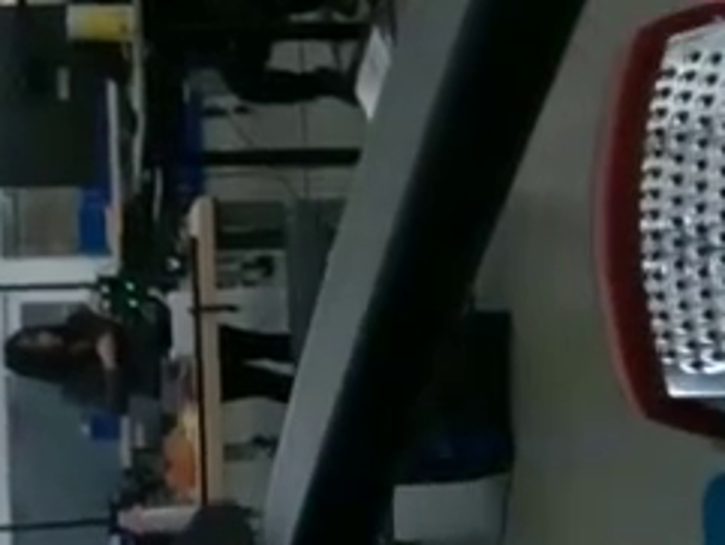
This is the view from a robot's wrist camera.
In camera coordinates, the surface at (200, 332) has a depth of 278 cm.
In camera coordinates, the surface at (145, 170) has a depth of 309 cm.
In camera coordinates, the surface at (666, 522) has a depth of 210 cm.
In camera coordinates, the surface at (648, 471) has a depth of 216 cm.
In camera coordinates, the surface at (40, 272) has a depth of 407 cm.
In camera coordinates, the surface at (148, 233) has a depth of 315 cm.
